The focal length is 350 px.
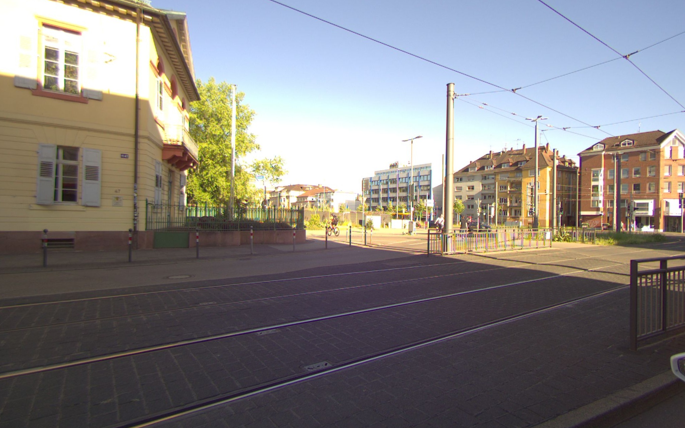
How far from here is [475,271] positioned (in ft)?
29.1

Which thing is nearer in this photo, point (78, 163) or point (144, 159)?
point (78, 163)

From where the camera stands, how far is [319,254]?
44.0 feet

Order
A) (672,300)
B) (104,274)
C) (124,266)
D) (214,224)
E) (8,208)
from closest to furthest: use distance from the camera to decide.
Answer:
(672,300) → (104,274) → (124,266) → (8,208) → (214,224)

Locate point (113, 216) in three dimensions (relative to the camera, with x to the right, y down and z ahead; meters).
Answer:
(-8.70, 0.08, 13.49)

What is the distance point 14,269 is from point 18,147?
17.6 ft

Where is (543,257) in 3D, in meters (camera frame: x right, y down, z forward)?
(7.11, 1.49, 12.44)

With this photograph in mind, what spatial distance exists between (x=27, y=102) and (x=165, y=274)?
908 cm

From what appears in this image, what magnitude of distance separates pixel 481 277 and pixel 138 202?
42.0 feet

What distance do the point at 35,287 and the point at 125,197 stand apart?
7.51 meters

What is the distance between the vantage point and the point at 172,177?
19.4 metres

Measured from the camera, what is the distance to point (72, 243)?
12.8 metres

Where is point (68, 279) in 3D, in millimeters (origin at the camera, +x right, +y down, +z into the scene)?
(-5906, 1364, 7652)

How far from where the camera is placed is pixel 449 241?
13.4m

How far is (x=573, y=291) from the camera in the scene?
678 cm

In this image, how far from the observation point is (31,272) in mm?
8684

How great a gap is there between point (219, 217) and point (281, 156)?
45645 millimetres

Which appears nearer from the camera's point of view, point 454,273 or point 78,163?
point 454,273

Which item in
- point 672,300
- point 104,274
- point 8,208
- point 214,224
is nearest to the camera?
point 672,300

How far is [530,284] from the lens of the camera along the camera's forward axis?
737 centimetres

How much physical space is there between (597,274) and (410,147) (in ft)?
85.4

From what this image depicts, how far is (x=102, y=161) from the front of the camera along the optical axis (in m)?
13.3

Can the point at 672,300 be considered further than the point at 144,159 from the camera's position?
No
